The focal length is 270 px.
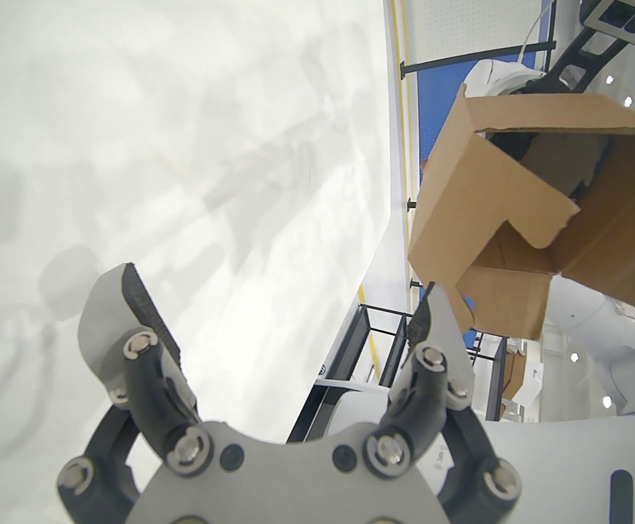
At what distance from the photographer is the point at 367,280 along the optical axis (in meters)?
2.43

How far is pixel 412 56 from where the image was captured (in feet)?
8.12

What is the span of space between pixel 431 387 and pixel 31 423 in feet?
0.60

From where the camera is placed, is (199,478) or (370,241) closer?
(199,478)

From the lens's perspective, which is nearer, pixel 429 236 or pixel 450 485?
pixel 450 485

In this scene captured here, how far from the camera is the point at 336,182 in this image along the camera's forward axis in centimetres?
39.4

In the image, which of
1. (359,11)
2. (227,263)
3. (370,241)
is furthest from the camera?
(370,241)

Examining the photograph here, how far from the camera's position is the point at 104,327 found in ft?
0.24

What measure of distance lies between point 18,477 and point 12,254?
114 mm

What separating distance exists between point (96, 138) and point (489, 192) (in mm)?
198

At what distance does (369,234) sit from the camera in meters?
0.57

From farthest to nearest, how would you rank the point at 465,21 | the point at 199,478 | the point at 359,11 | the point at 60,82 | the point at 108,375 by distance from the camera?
the point at 465,21 → the point at 359,11 → the point at 60,82 → the point at 108,375 → the point at 199,478

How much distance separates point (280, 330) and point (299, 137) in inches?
8.73

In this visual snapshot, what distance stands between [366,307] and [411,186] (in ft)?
5.59

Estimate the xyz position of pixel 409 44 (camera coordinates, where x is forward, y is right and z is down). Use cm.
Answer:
(242.7, 83.5, -196.2)

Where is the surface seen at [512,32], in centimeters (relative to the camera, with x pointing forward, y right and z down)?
(207.3, 153.3, -179.4)

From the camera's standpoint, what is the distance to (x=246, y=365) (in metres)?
0.26

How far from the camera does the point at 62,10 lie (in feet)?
0.33

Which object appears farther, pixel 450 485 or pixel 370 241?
pixel 370 241

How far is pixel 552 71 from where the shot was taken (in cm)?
22.7

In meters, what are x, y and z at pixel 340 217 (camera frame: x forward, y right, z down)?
(0.427, 0.036, -0.070)

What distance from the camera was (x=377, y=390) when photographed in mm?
613

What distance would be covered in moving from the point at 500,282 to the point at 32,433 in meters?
0.26
